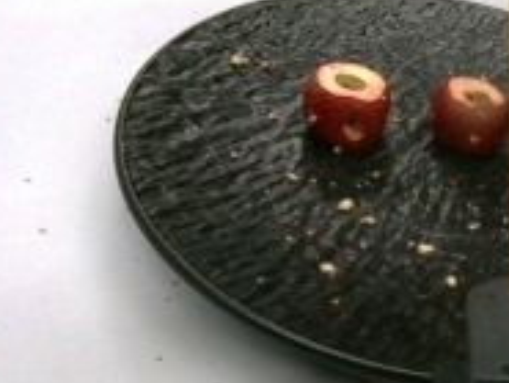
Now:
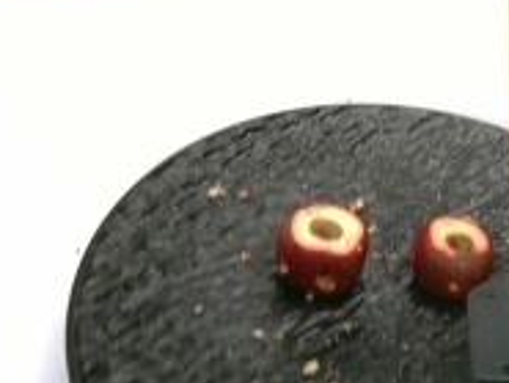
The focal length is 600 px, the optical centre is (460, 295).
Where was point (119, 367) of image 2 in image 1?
[168, 191]
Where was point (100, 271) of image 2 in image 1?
[139, 115]
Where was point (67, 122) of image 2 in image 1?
[82, 14]
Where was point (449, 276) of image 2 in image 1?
[469, 127]
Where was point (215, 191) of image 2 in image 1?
[238, 59]
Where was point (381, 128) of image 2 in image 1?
[390, 11]
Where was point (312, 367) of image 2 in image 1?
[346, 204]
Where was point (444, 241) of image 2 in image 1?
[462, 94]
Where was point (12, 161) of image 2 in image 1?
[34, 45]
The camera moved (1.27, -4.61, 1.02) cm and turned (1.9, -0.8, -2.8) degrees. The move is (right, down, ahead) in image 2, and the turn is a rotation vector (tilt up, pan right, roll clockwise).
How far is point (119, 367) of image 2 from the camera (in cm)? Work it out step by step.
Same point in image 1: (168, 191)
Lens distortion: small
With the camera's turn undone = (168, 191) rotated by (-1.9, 0.8, 2.8) degrees = (185, 198)
Shift in y = 198 − 367 = -169 px
Pixels from centre = 198 − 295 = -97 px
Depth = (focal length × move down − pixels from centre × move ahead) ÷ shift = (600 × (-4.61) − (-97) × 1.02) ÷ (-169) = (-2766 − (-98.94)) ÷ (-169) = -2667.06 ÷ (-169) = 15.8 cm
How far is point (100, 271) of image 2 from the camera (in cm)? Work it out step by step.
Same point in image 1: (139, 115)
Lens distortion: small
With the camera's turn undone = (139, 115) rotated by (-1.9, 0.8, 2.8) degrees = (161, 123)
Shift in y = 123 − 271 = -148 px
Pixels from centre = 123 − 295 = -172 px
Depth = (focal length × move down − pixels from centre × move ahead) ÷ shift = (600 × (-4.61) − (-172) × 1.02) ÷ (-148) = (-2766 − (-175.44)) ÷ (-148) = -2590.56 ÷ (-148) = 17.5 cm
